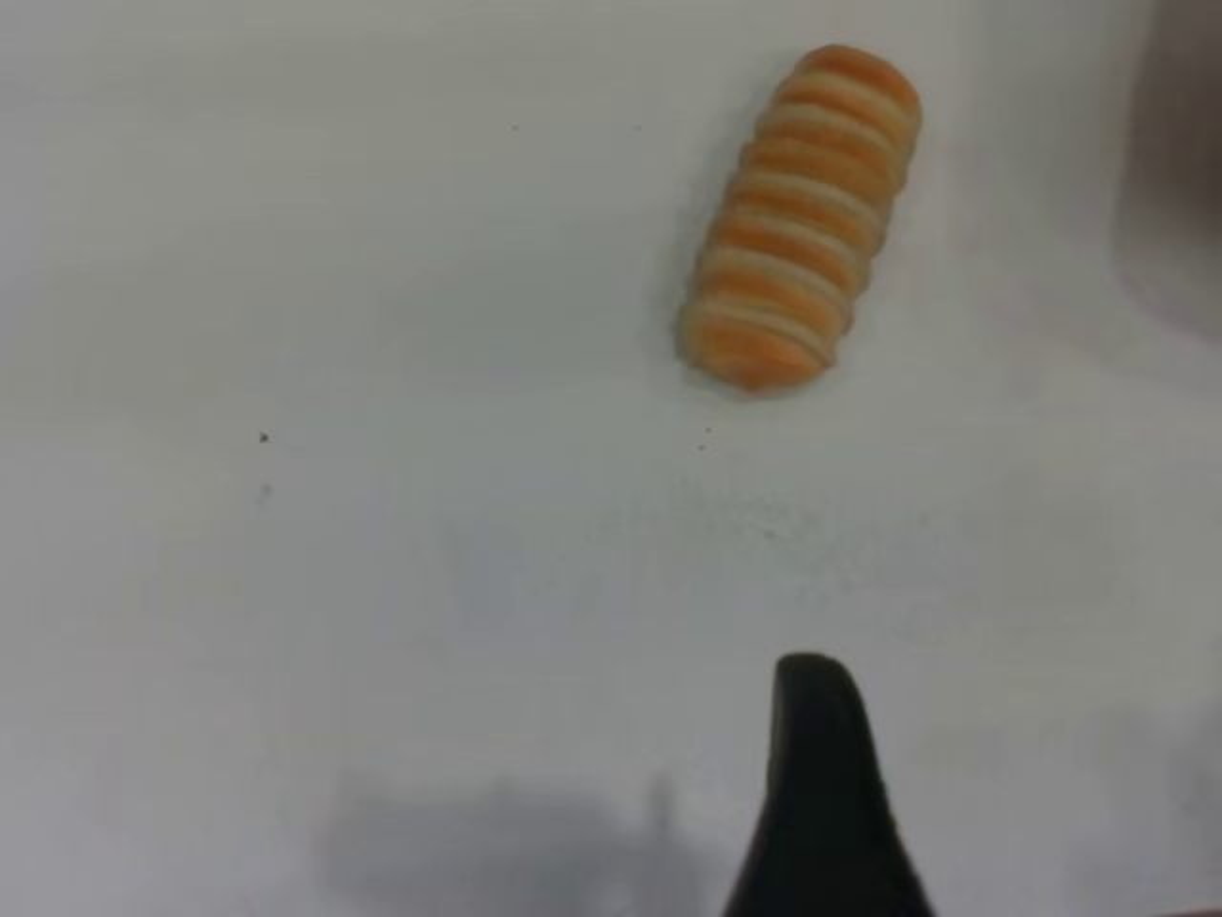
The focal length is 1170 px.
Estimate the physical length of the bread located at 799,213 from the picture. In m, please.
0.15
will need to grip the bread located at 799,213, how wide is it
In m, please.
0.07
depth from camera for the bread located at 799,213
In m, please.
0.45
